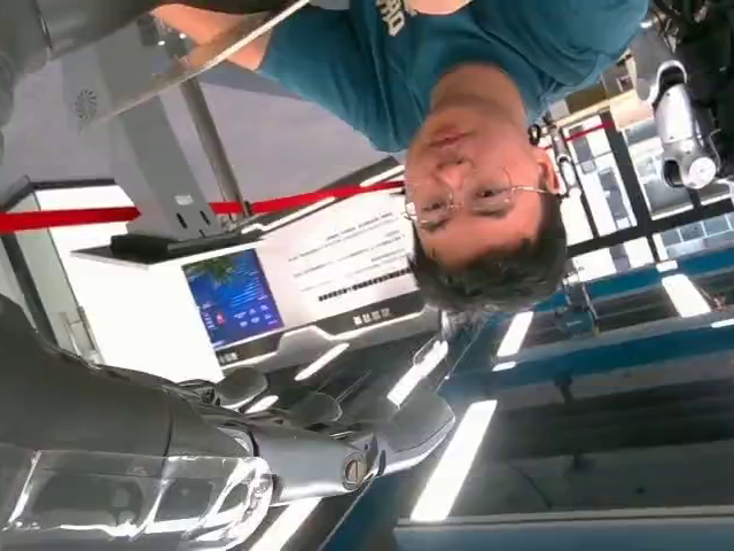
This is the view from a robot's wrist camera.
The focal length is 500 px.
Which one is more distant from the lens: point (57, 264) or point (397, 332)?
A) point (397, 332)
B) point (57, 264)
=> A
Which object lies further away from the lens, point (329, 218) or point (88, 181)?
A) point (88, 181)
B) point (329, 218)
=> B
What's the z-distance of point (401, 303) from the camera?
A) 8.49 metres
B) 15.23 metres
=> A
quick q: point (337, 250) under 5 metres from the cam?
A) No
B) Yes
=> A
